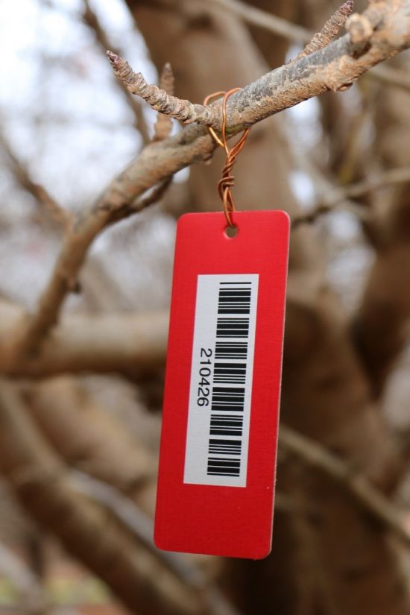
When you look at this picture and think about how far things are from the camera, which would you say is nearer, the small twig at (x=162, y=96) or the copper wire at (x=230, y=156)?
small twig
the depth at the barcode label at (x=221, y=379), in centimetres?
26.4
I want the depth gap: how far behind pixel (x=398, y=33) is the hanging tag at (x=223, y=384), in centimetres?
5.6
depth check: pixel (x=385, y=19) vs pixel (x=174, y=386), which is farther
pixel (x=174, y=386)
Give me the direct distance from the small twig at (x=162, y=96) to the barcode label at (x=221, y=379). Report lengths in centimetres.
7.7
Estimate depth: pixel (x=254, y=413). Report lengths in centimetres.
26.1
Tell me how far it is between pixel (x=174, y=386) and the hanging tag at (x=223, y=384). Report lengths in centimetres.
1.4
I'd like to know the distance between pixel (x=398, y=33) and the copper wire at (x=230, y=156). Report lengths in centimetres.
6.2
